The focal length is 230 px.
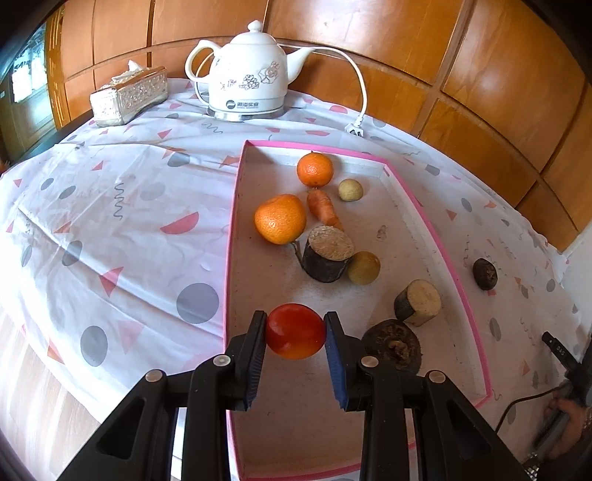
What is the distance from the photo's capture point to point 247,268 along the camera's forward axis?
0.168 meters

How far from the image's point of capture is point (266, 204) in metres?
0.168

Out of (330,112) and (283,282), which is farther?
(330,112)

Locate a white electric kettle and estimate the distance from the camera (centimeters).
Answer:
[246, 83], 28.6 centimeters

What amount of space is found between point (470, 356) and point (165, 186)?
0.342m

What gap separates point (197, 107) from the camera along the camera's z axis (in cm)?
36.5

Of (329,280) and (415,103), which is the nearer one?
(329,280)

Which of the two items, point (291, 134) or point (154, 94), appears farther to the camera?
point (154, 94)

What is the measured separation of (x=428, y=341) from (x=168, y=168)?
329mm

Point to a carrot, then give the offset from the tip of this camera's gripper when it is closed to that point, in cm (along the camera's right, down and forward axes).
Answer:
(323, 207), offset (2.6, -8.0, 7.0)

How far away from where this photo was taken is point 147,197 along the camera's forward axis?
200 mm

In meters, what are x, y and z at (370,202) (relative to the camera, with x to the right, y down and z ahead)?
(0.088, -0.064, 0.247)

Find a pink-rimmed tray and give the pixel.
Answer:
(234, 237)

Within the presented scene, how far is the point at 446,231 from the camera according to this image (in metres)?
0.266

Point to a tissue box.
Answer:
(128, 95)

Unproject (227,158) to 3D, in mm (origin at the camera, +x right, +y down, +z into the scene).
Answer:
(-84, -124, 257)

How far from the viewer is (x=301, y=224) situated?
0.169 m

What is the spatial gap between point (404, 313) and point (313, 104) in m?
0.442

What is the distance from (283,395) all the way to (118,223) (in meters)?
0.210

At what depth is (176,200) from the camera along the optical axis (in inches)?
8.04

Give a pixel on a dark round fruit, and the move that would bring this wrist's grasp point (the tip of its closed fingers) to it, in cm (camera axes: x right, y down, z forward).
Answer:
[392, 348], offset (6.1, 2.1, -0.8)

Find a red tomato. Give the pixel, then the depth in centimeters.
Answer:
(295,336), 10.0 centimeters

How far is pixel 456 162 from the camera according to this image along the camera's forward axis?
1.311 ft
